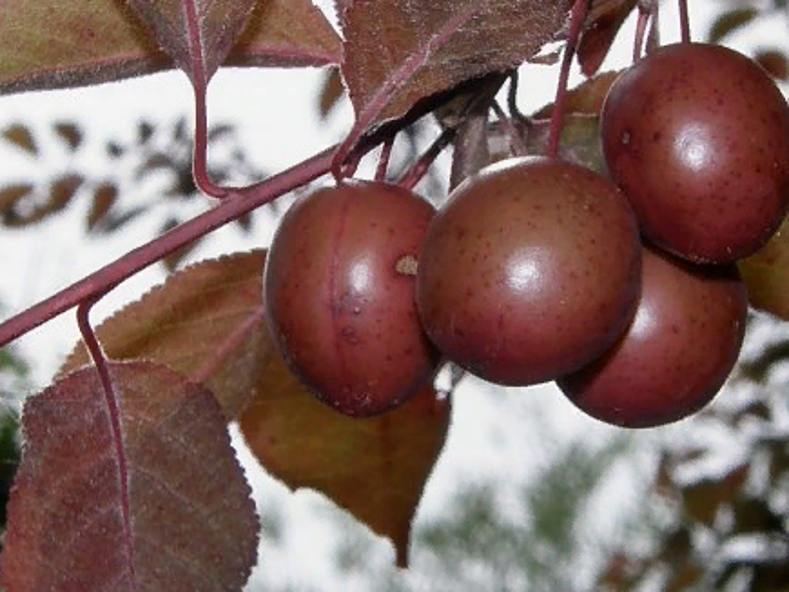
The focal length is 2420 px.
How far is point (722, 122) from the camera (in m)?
0.260
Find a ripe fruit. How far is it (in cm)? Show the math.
Location: (350, 295)
Edges: (341, 184), (360, 414)
Apparent span = √((360 - 341)² + (414 - 184)²) = 231 px
Physical span ≈ 2.5 cm
Distance = focal length × physical span / apparent span = 2420 × 2.5 / 231 = 26.2 cm
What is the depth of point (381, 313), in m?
0.262
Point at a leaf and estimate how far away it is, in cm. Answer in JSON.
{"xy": [131, 569], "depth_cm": 26.7}
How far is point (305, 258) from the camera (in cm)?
26.1
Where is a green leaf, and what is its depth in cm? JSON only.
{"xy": [98, 42], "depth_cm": 28.4}
